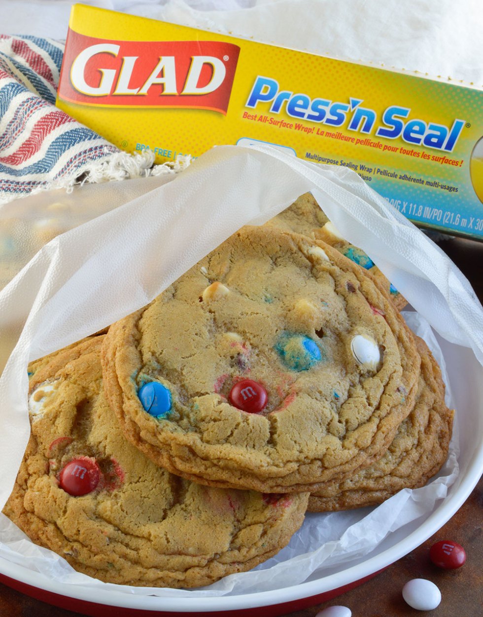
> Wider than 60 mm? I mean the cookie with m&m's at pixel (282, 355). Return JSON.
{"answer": true}
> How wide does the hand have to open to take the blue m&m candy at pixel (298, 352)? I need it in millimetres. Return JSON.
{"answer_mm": 15}
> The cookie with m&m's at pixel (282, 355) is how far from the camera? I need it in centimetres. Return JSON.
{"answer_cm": 34.6}
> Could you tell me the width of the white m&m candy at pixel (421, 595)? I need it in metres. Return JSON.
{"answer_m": 0.013}
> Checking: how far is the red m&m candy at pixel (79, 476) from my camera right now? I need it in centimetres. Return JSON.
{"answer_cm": 32.4}
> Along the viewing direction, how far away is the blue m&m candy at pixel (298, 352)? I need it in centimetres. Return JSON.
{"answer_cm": 34.4}
